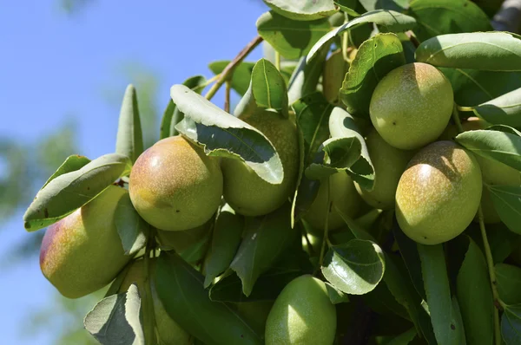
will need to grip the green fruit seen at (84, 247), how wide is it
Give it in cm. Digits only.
2.8

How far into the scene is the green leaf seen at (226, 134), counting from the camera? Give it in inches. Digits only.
12.2

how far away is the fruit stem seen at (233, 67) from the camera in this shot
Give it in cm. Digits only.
37.1

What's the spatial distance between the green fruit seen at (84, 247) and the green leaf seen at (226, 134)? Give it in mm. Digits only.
64

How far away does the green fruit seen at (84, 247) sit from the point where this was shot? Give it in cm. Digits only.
33.1

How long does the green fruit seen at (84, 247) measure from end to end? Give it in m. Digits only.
0.041

